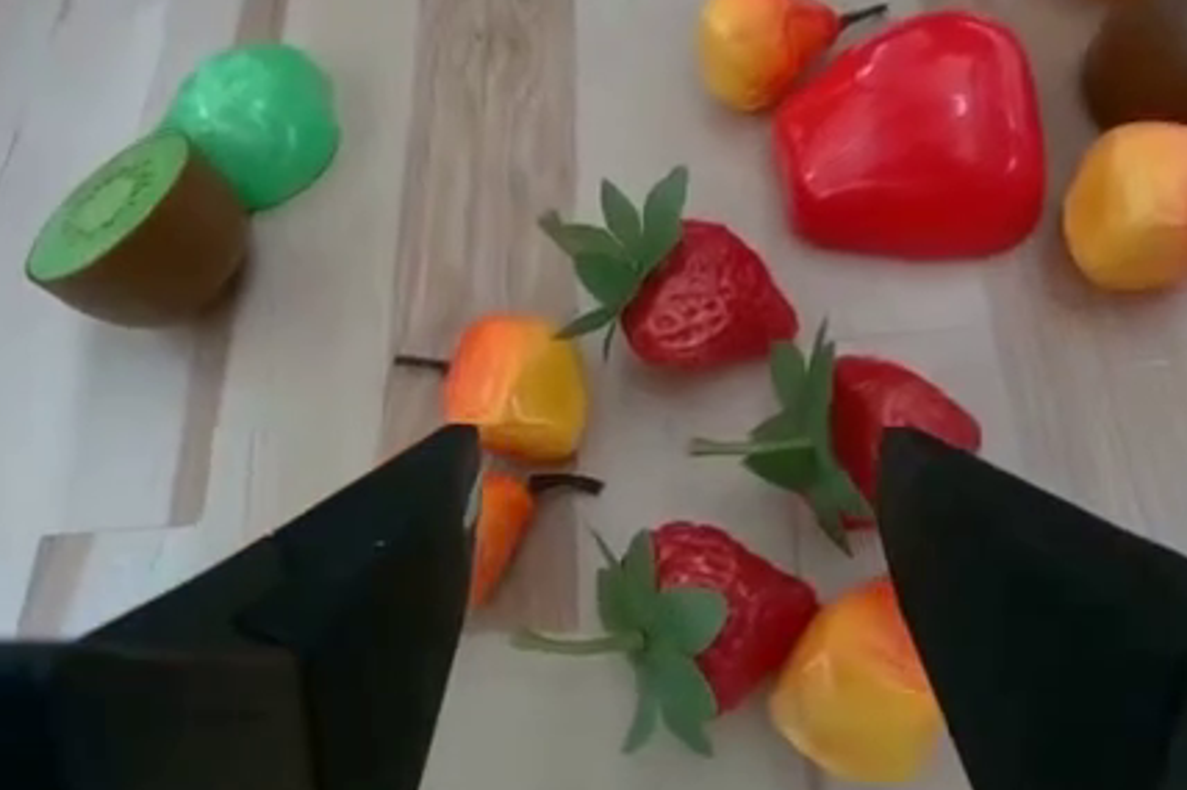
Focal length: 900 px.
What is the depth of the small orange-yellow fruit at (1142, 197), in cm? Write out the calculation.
Real span ≈ 3.1 cm
Endpoints: (1109, 132), (1184, 280)
Apparent span = √((1184 − 1109)² + (280 − 132)²) = 166 px
Depth = focal length × real span / apparent span = 900 × 3.1 / 166 = 16.8 cm
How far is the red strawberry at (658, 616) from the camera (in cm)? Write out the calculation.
Real span ≈ 3.1 cm
Endpoints: (605, 569), (746, 694)
Apparent span = √((746 − 605)² + (694 − 569)²) = 188 px
Depth = focal length × real span / apparent span = 900 × 3.1 / 188 = 14.8 cm
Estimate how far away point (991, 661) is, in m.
0.080
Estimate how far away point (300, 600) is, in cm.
6.3
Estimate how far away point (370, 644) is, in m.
0.070
